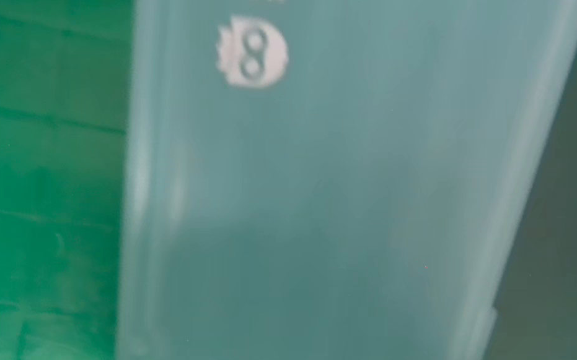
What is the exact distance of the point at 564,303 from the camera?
5.60 inches

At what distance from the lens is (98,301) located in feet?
0.387

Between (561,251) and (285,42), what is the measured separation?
0.122 meters

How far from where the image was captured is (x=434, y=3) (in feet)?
0.271

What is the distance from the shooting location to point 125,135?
0.120 metres

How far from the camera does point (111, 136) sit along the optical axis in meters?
0.120

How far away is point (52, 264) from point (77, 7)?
0.224ft

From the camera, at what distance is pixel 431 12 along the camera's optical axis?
0.272 feet

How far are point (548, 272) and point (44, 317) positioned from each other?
15.9cm

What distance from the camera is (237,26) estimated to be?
0.243 feet

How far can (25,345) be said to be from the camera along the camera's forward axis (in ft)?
0.372

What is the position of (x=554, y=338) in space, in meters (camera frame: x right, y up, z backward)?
(0.090, -0.051, -0.142)

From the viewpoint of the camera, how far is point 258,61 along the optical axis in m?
0.076

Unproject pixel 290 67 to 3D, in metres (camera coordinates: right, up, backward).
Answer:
(0.000, 0.019, -0.077)

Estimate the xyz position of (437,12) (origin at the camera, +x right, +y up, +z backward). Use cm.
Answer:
(2.8, 3.0, -8.3)
